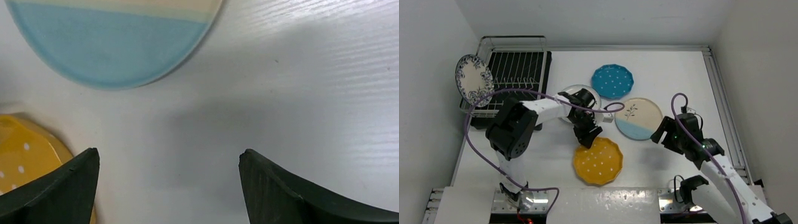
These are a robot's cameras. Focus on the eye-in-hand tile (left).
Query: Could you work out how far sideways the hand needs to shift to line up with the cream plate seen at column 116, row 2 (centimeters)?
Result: Estimate: 4.1 centimeters left.
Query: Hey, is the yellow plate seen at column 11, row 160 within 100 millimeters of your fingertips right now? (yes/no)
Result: no
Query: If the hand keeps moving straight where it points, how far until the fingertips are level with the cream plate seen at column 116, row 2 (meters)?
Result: Around 0.132 meters forward.
